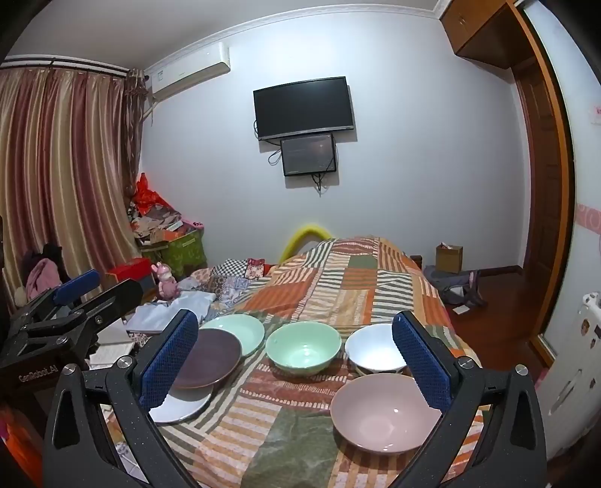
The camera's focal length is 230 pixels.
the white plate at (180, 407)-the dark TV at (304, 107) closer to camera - The white plate.
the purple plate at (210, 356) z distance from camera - 0.44 m.
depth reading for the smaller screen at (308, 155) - 1.60 m.
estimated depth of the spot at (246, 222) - 1.94 m.
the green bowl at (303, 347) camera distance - 0.47 m.
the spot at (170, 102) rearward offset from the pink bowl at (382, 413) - 1.46 m.
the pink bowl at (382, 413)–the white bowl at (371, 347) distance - 0.17 m.
